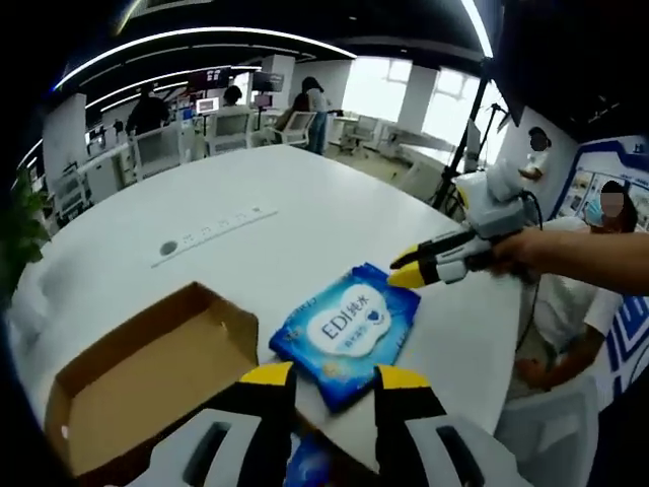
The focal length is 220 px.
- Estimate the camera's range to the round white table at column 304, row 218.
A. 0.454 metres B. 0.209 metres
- A
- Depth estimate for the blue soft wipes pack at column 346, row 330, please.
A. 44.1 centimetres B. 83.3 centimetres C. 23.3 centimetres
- C
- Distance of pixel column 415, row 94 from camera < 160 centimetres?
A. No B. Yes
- A
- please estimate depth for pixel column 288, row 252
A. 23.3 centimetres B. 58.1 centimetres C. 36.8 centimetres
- C
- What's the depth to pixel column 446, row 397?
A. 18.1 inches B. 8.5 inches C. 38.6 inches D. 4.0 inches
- B
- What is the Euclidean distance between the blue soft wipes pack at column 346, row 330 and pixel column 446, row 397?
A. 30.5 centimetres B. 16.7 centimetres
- B
